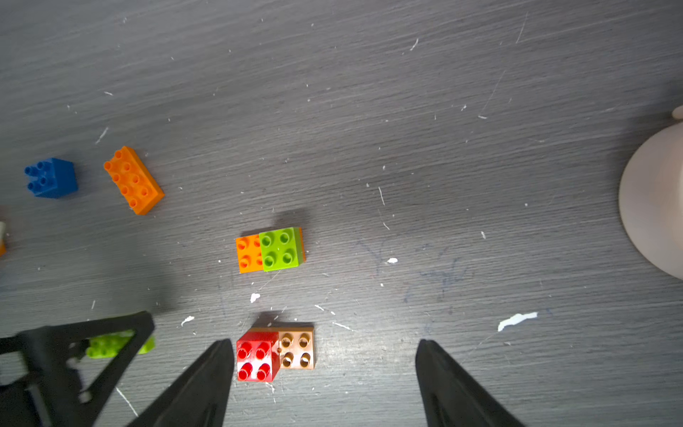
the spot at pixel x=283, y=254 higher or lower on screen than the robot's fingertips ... higher
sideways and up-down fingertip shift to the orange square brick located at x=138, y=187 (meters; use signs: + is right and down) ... [-0.200, -0.001]
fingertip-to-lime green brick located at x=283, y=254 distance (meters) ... 0.113
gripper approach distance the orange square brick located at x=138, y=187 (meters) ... 0.167
